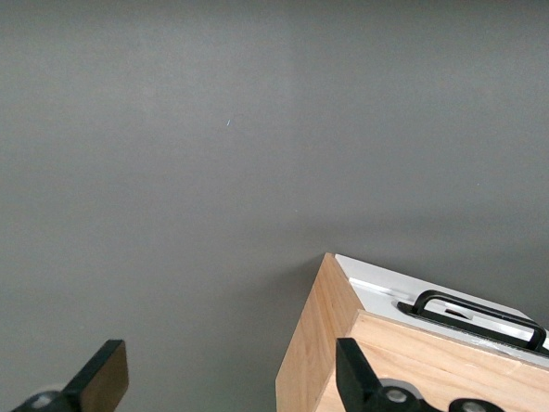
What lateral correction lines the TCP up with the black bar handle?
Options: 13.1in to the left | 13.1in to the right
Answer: 13.1in to the right
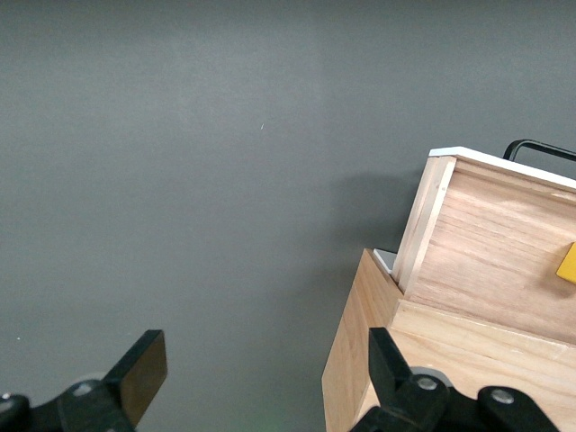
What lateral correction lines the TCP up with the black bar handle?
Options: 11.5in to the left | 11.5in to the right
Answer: 11.5in to the right
